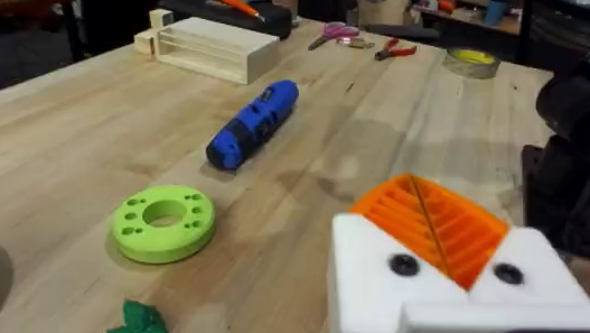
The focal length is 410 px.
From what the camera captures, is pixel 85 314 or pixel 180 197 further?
pixel 180 197

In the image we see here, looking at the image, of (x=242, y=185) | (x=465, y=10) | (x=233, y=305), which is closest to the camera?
(x=233, y=305)

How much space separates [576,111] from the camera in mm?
375

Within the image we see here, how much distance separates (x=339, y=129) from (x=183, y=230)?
0.933ft

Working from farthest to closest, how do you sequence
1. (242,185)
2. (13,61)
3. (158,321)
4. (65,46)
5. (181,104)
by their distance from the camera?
(65,46) > (13,61) > (181,104) > (242,185) > (158,321)

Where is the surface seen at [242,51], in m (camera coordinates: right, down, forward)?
(-0.083, -0.183, 0.648)

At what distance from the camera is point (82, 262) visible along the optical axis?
35.1 cm

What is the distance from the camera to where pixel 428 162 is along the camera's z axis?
51.5cm

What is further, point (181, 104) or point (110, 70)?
point (110, 70)

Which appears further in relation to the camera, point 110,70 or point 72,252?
point 110,70

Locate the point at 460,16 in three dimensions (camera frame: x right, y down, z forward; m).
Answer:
(0.733, -0.664, 1.759)

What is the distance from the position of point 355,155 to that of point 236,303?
0.257 meters

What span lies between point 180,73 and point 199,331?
48.3cm

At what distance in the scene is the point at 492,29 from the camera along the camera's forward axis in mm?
1696

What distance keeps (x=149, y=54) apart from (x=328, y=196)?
47.8 cm

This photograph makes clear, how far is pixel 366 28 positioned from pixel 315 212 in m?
0.947

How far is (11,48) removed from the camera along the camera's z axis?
2.880 meters

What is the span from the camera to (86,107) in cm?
56.9

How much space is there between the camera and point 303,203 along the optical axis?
0.432m

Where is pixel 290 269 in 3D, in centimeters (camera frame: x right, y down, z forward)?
(-0.4, 9.0, 35.9)

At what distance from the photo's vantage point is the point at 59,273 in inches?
13.44

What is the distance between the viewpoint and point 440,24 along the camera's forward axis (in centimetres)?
180.9

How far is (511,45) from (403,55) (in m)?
1.125
